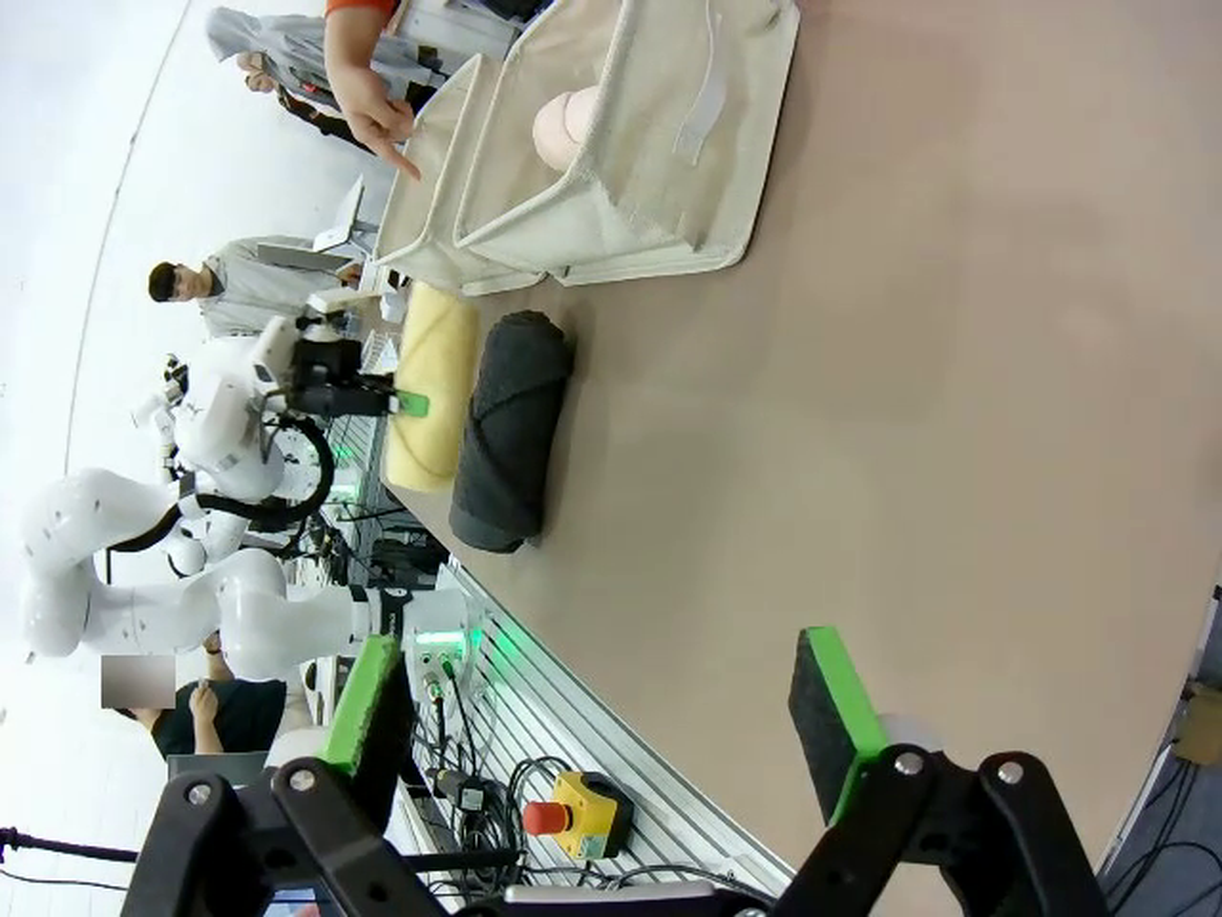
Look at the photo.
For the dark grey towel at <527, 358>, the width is 75 millimeters.
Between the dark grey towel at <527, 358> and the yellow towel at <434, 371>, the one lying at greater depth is the yellow towel.
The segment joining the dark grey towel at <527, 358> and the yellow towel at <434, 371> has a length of 240 millimeters.
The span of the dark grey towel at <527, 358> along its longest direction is 210 millimeters.
